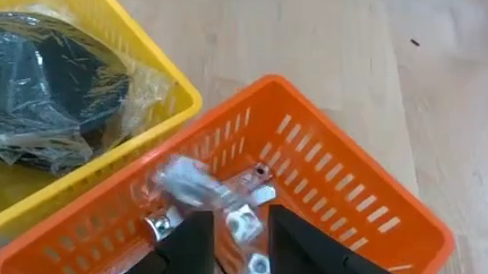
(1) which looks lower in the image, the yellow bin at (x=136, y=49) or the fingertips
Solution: The fingertips
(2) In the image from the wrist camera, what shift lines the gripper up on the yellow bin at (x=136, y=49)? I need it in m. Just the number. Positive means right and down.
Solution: [-0.046, -0.042]
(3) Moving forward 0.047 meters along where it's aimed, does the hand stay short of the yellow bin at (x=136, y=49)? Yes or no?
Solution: Yes
